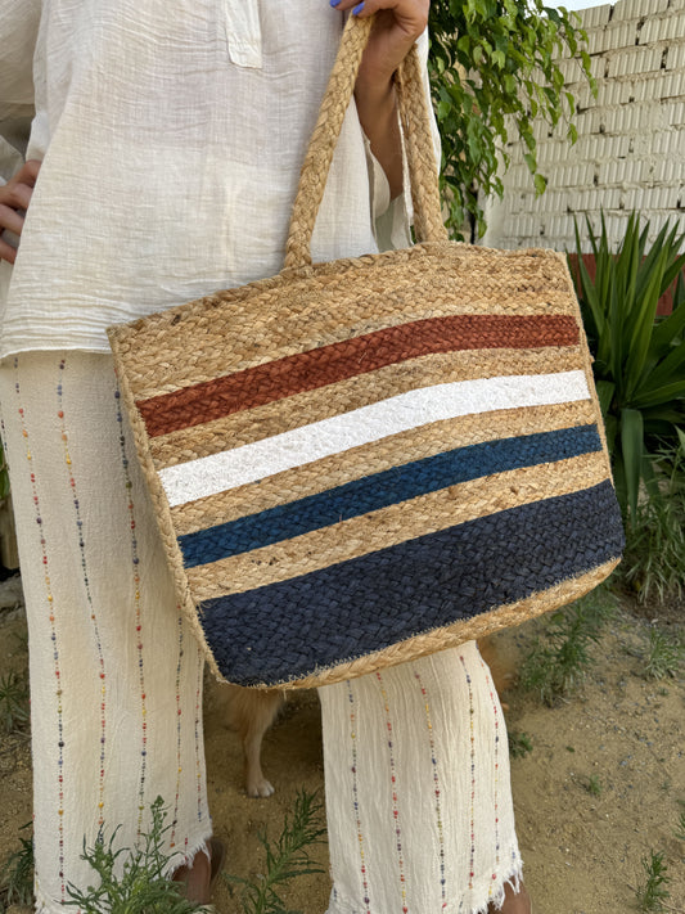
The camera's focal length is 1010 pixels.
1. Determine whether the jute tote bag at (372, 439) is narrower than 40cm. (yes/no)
No.
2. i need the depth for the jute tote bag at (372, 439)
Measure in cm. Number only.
94.7
